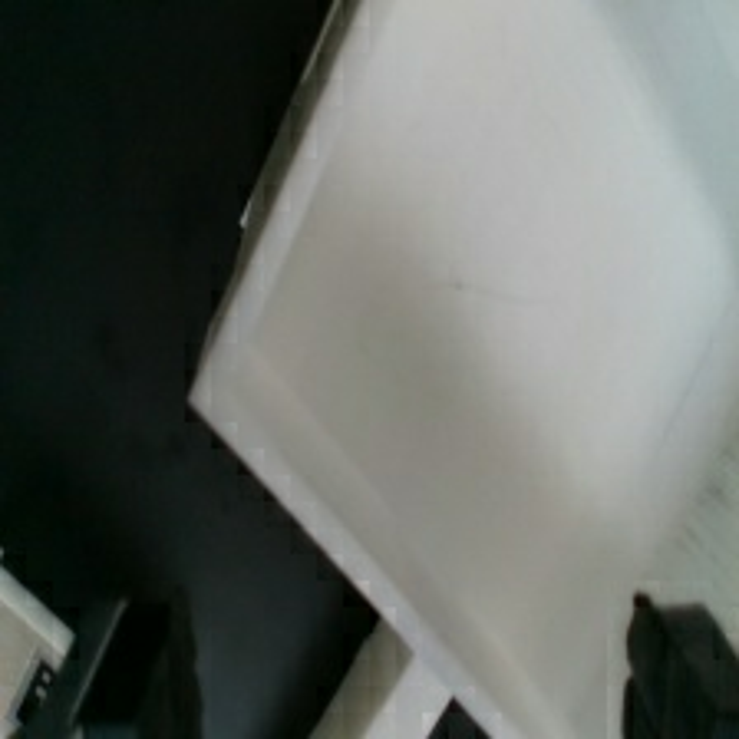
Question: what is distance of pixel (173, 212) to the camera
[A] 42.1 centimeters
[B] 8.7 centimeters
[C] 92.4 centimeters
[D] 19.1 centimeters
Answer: D

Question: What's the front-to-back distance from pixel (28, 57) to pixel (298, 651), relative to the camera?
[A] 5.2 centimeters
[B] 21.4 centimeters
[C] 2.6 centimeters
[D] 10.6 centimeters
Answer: A

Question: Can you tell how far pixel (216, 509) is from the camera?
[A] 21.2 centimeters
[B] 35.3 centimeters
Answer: A

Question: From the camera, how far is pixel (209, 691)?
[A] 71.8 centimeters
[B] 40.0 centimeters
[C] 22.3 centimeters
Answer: C

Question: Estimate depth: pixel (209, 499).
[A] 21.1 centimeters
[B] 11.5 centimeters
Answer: A

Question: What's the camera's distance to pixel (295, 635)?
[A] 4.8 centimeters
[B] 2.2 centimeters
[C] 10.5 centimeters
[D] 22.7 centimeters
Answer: D

